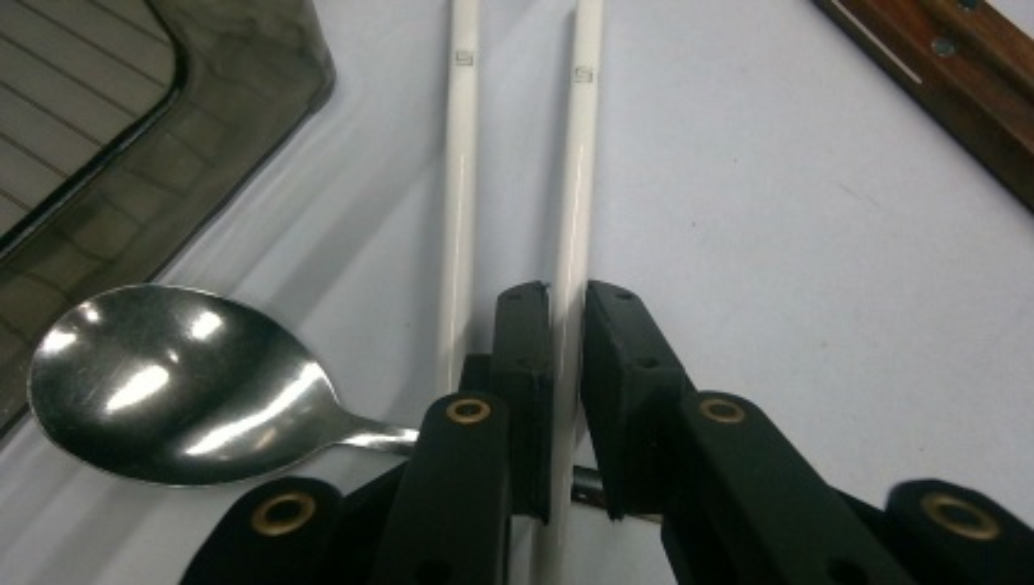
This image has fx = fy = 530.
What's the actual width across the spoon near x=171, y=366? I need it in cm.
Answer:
3.4 cm
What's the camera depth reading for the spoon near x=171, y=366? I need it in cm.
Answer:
9.6 cm
